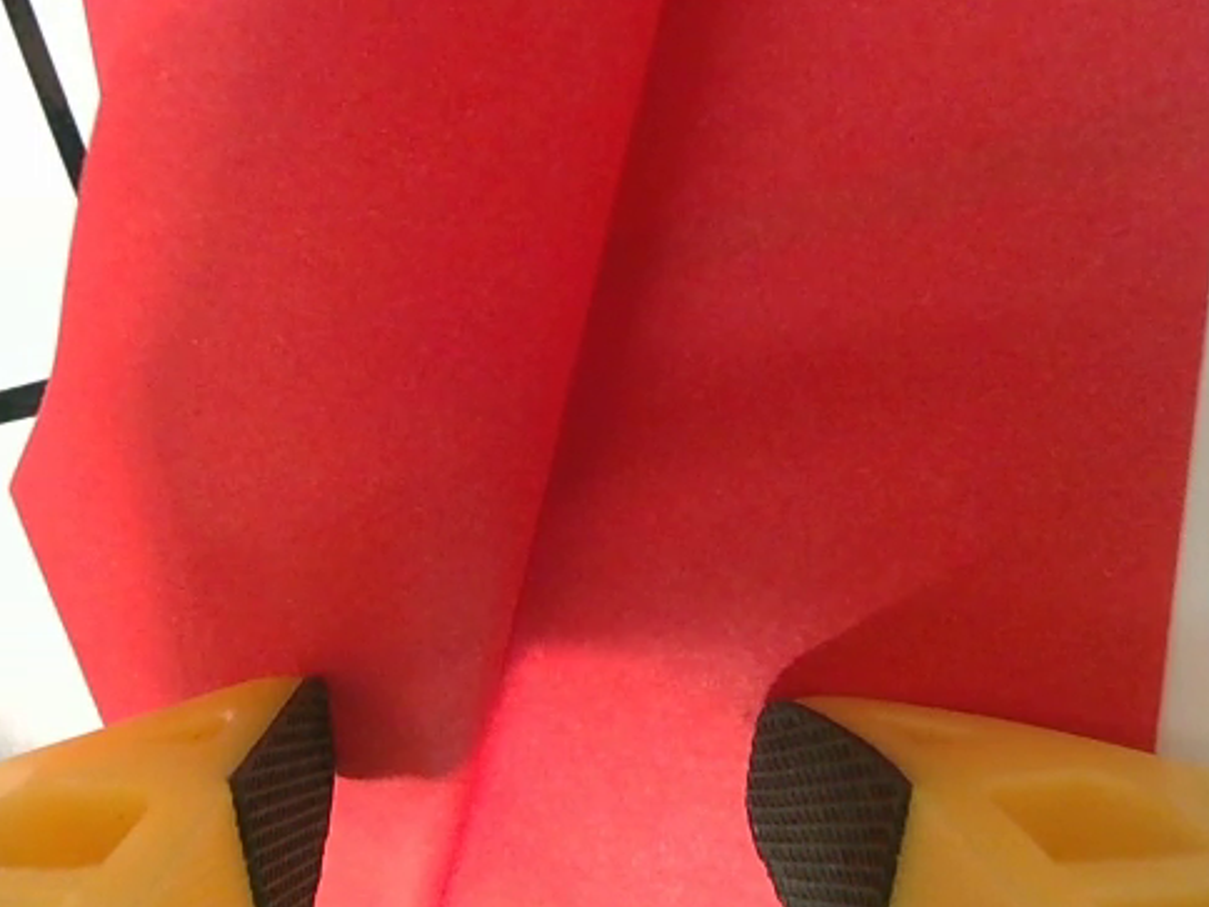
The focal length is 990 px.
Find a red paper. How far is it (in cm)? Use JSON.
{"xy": [873, 446], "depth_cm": 7.0}
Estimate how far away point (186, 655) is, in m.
0.101
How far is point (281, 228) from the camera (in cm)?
8.0
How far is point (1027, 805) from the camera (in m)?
0.069
